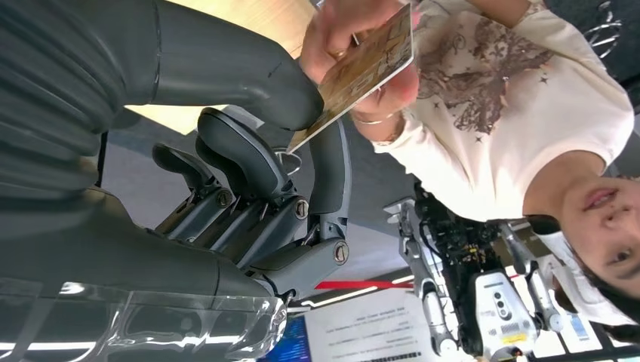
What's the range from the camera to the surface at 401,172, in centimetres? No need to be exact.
283
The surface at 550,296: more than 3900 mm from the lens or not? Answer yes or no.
no
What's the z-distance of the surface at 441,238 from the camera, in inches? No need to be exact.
71
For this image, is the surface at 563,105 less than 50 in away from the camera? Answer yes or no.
yes
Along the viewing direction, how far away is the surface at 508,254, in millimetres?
1768
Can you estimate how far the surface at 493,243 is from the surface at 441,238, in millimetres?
274
